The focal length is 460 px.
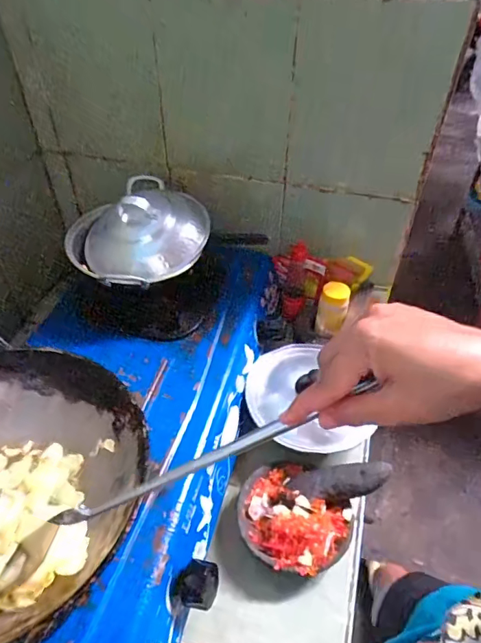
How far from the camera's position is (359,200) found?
2.432ft

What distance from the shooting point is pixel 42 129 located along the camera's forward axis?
80.4 centimetres

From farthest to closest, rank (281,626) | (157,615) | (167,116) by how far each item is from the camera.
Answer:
(167,116)
(281,626)
(157,615)

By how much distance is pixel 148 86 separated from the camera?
2.398 feet

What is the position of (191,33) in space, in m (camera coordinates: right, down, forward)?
(-0.070, -0.408, 0.669)

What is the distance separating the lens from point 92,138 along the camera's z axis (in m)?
0.81

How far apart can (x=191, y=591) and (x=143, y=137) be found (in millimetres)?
683

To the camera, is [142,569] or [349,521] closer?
[142,569]

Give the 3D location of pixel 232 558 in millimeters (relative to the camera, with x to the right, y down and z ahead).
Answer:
(-9, 295, 558)

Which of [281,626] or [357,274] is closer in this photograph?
[281,626]

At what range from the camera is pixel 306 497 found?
0.56m

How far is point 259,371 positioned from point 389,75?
52.2cm

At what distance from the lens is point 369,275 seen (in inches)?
32.74

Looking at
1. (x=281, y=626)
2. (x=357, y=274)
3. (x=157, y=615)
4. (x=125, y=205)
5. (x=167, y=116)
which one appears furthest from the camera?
(x=357, y=274)

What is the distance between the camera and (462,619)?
0.908ft

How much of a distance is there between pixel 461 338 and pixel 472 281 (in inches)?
62.77

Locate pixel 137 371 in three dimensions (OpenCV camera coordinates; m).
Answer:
(-0.145, 0.070, 0.638)

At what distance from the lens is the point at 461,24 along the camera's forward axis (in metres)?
0.64

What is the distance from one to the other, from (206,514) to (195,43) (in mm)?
651

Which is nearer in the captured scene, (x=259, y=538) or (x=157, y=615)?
(x=157, y=615)

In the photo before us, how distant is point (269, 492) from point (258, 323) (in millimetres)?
268

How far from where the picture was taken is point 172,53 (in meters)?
0.70

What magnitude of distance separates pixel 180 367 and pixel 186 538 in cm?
23.6
